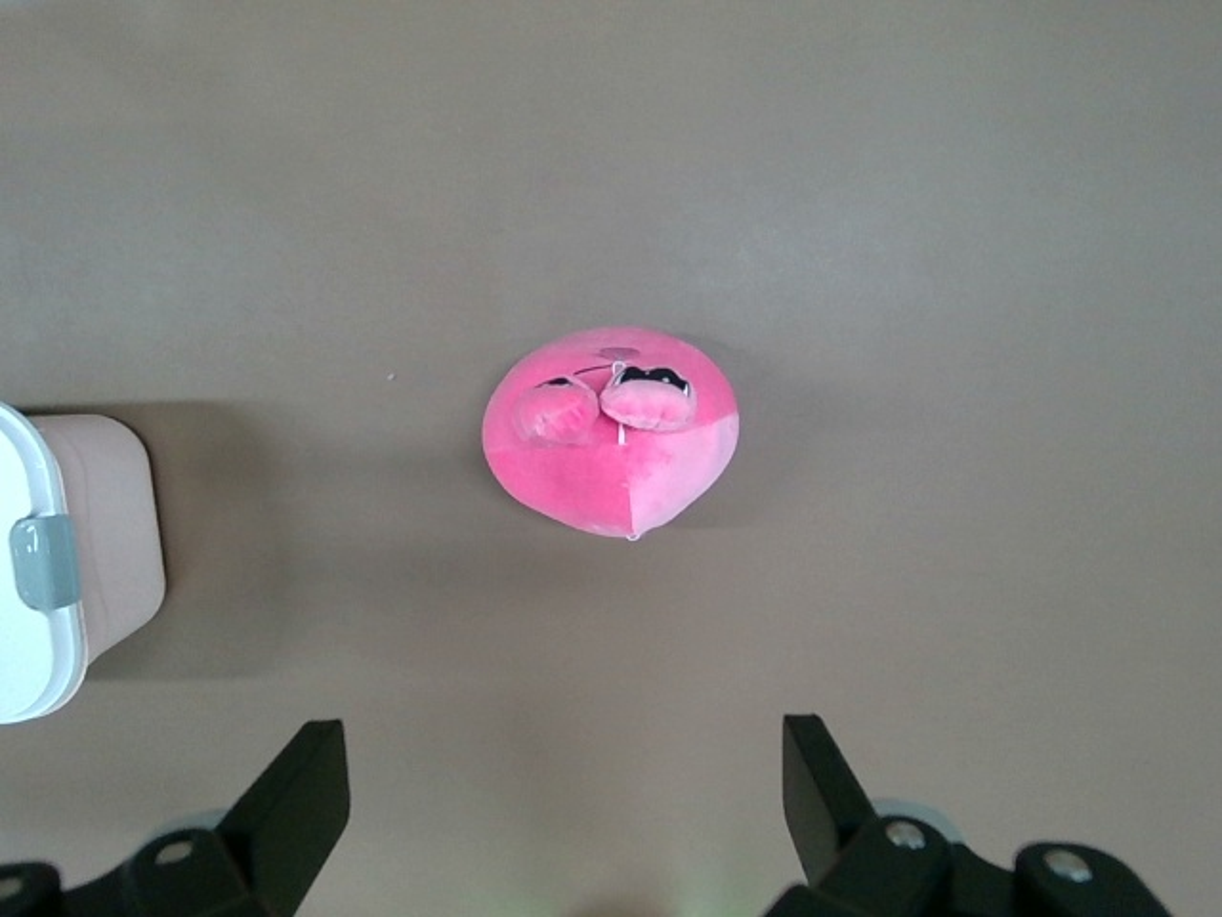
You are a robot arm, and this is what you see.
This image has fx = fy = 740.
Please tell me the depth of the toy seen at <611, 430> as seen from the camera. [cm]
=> approx. 46cm
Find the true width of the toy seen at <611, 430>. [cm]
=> approx. 18cm
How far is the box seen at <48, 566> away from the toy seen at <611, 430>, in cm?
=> approx. 41cm
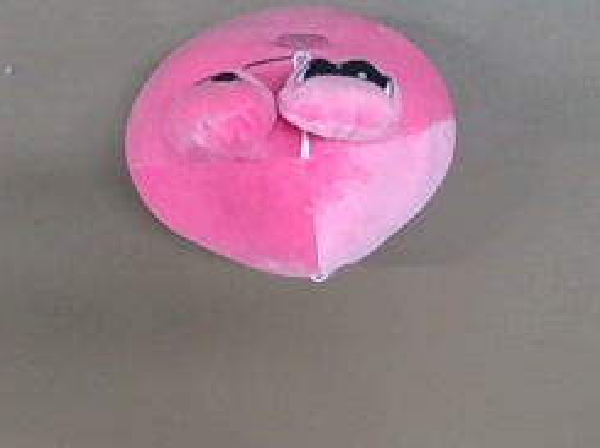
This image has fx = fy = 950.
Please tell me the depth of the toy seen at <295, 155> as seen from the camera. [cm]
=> approx. 47cm
